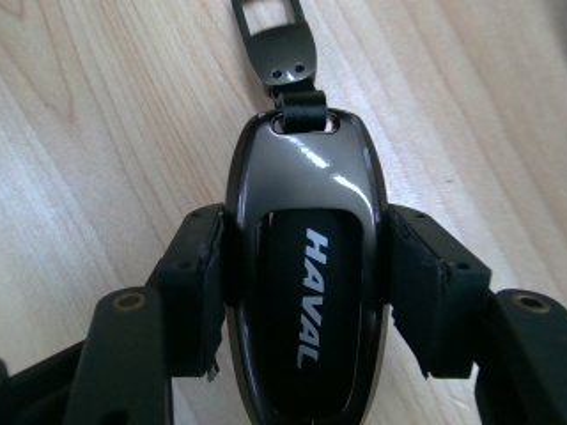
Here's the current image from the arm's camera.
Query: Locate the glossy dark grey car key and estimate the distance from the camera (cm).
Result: (x=305, y=266), 8.8 centimetres
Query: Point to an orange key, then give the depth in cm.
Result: No orange key in view, so I can't say.
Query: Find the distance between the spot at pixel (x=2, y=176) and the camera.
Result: Around 13.0 centimetres.
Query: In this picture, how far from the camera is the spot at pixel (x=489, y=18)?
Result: Around 13.2 centimetres.
